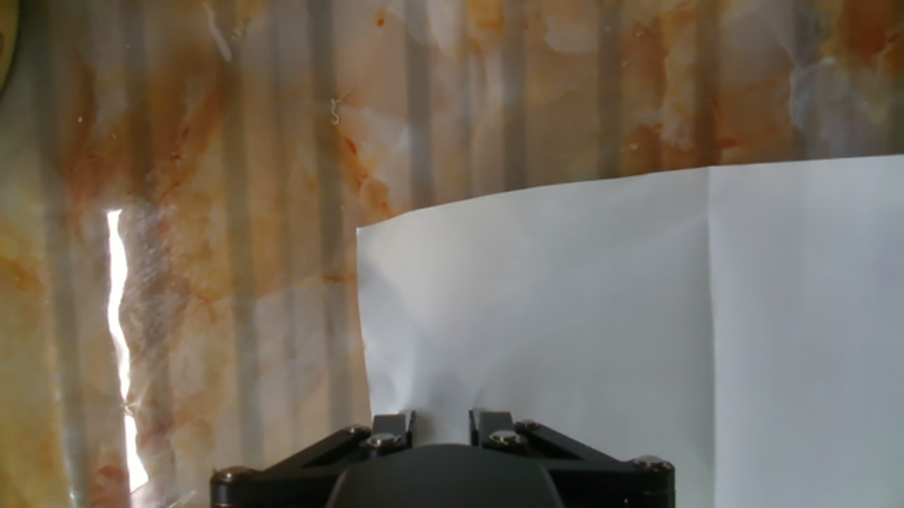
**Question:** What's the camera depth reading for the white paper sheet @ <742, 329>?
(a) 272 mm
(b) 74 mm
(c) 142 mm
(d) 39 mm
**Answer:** a

